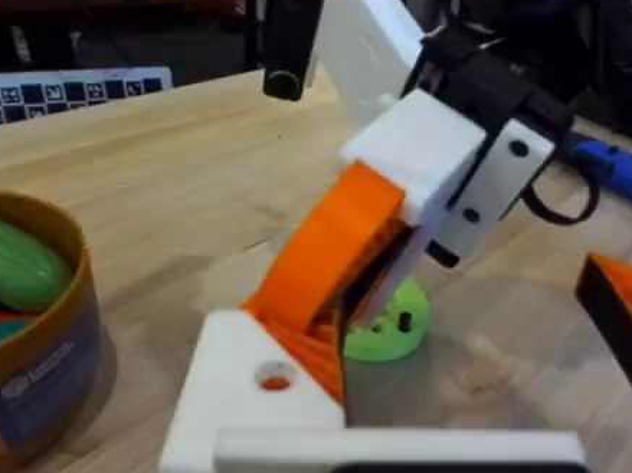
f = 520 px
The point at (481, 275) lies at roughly 0.446m from the camera.
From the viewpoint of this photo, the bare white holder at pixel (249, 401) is 0.115m away.
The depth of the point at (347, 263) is 0.146m.
